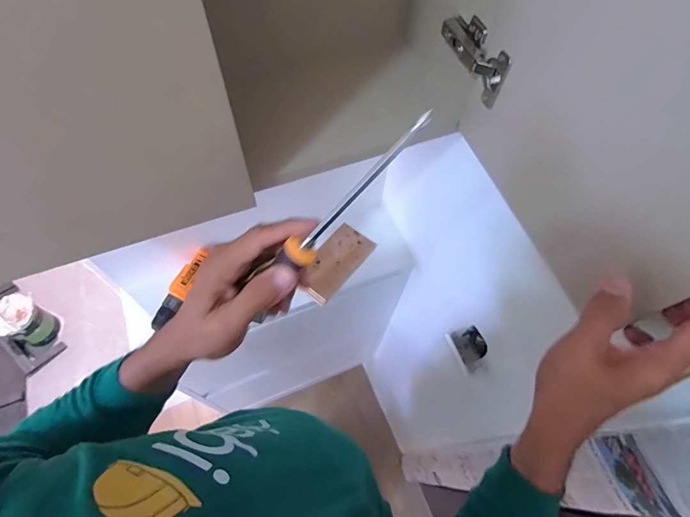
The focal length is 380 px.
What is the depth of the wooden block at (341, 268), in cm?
86.3
